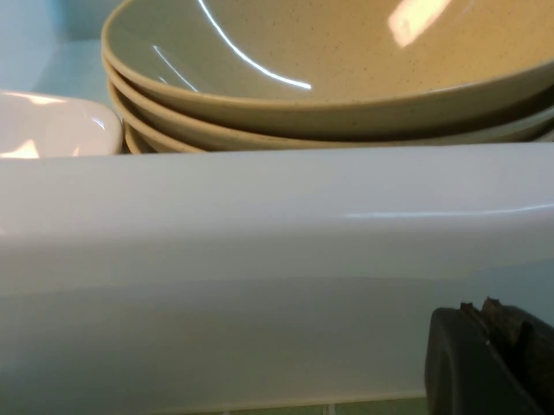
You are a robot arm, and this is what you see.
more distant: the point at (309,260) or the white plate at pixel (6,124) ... white plate at pixel (6,124)
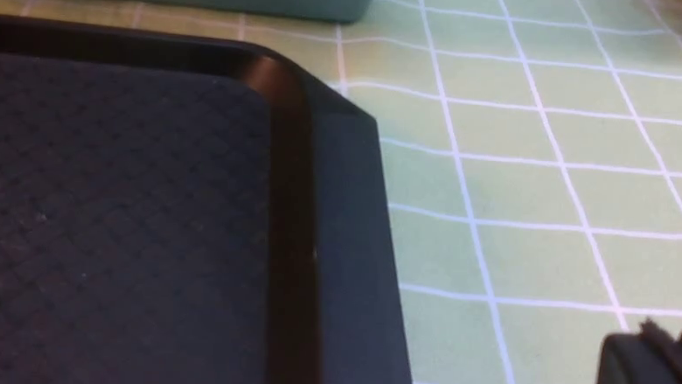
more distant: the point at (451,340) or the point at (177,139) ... point at (177,139)
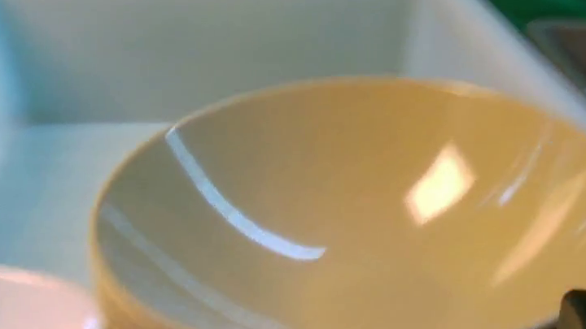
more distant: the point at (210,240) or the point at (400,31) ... point at (400,31)
